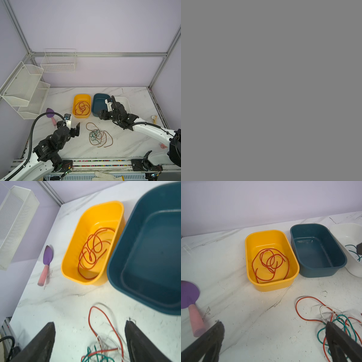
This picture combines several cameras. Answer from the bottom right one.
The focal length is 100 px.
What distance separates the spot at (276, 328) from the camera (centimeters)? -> 28 centimeters
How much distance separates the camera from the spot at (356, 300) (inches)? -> 12 inches
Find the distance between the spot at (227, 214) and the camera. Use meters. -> 0.54 meters
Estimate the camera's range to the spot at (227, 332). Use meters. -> 0.28 meters
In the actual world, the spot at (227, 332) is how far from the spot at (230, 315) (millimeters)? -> 42 millimeters
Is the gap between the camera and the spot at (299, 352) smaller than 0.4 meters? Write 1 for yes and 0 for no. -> 1
